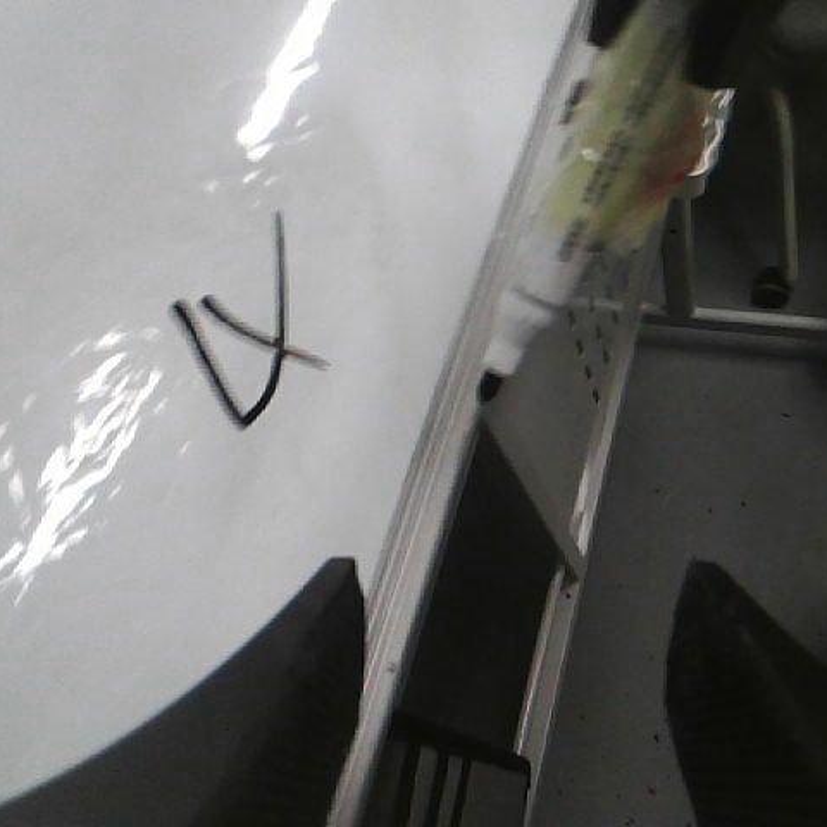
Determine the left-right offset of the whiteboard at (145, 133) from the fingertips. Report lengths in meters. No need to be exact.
0.11 m left
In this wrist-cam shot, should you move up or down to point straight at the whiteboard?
up
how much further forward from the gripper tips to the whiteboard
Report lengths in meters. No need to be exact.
0.18 m
